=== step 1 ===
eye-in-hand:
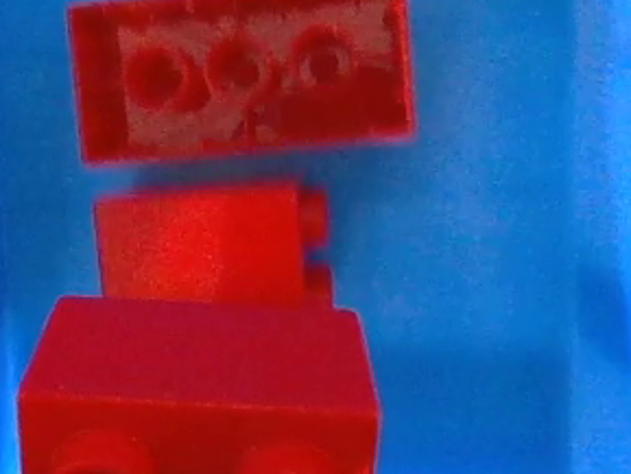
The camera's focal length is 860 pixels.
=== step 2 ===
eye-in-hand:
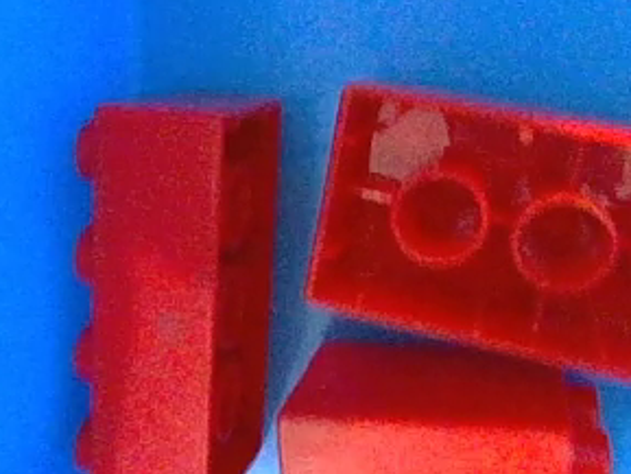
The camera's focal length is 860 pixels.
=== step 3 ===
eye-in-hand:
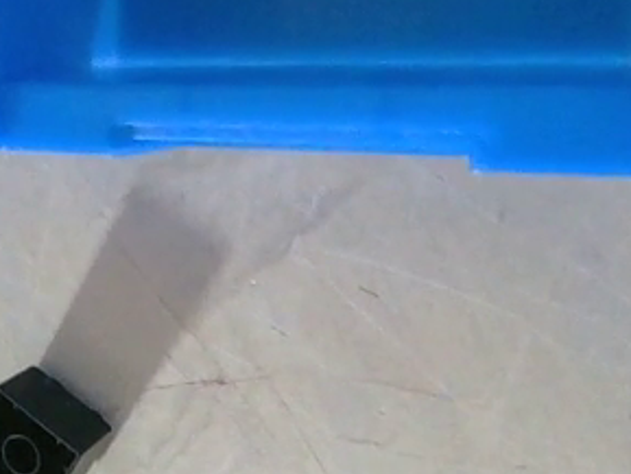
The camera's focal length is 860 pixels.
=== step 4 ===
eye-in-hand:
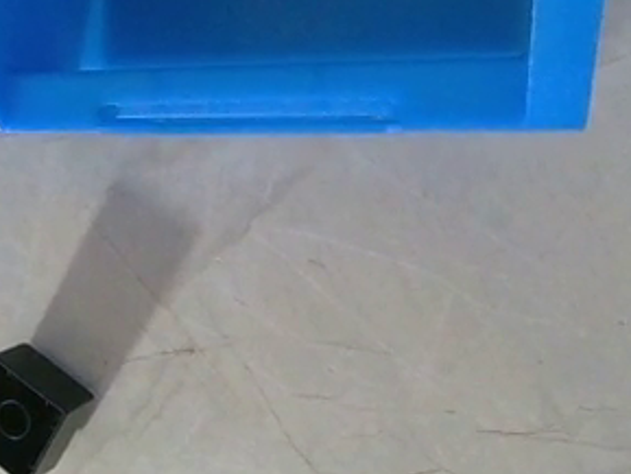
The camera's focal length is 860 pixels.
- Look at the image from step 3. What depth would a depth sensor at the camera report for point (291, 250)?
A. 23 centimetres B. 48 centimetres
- A
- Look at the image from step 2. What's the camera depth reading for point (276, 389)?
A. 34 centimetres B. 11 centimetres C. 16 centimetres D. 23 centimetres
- C
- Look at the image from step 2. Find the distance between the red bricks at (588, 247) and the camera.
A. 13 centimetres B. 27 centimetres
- A
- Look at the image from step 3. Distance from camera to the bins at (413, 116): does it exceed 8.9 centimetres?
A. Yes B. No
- A
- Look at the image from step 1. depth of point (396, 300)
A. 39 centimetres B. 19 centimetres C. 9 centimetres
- B
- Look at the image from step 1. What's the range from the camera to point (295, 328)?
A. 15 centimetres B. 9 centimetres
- B
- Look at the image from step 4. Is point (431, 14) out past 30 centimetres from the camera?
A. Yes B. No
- B
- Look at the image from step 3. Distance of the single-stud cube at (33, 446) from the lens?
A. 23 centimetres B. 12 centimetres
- A
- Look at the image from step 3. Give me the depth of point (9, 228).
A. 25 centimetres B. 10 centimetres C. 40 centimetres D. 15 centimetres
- A
